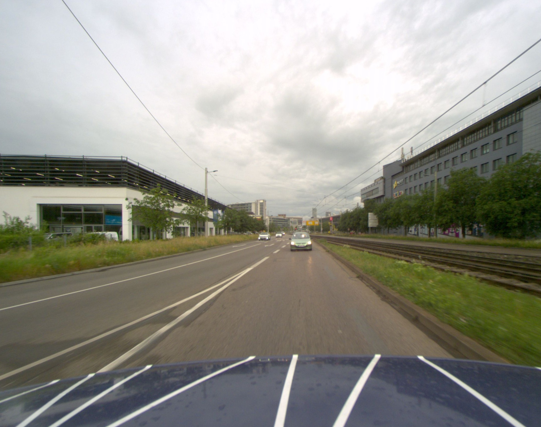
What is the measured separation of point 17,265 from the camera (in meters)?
10.9

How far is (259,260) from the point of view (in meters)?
14.3

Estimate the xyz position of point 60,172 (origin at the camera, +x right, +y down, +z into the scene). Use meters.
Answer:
(-35.99, -6.78, 47.49)

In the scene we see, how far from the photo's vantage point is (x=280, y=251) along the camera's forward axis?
20233mm

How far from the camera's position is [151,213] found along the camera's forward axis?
24978 millimetres

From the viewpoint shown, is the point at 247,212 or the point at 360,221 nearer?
the point at 247,212

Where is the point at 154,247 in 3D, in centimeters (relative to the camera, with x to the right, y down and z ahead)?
(-876, 272, 1976)

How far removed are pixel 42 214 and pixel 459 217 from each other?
195 ft

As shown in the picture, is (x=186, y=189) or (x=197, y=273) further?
(x=186, y=189)

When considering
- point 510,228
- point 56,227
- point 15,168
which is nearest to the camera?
point 510,228

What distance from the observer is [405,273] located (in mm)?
6709

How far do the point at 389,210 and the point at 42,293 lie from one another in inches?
2157

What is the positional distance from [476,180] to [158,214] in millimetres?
38795

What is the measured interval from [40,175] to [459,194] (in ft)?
221

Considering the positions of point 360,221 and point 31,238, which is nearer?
point 31,238

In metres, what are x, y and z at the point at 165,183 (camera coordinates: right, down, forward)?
(-21.95, -6.06, 55.93)

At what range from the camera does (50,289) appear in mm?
9173

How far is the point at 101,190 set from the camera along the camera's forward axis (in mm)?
38631

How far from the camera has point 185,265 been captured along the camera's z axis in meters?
14.1

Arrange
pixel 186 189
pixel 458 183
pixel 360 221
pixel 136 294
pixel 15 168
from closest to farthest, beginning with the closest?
pixel 136 294 < pixel 458 183 < pixel 15 168 < pixel 186 189 < pixel 360 221

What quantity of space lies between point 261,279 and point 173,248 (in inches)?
585

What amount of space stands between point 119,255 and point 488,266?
19088 millimetres

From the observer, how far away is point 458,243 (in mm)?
27533
